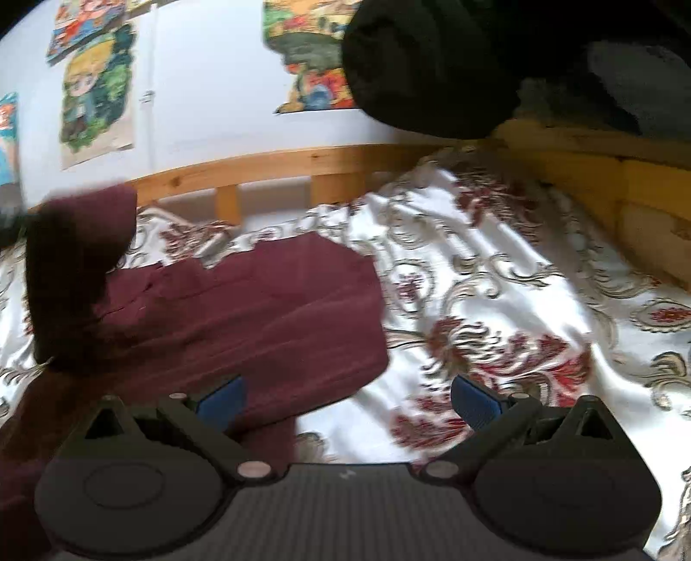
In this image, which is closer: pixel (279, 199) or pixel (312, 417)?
pixel (312, 417)
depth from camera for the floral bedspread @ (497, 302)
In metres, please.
0.263 meters
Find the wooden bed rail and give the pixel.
(268, 168)
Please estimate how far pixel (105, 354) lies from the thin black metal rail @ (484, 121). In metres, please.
not in view
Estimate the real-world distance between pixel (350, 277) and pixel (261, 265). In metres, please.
0.119 meters
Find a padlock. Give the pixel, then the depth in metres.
no padlock in view
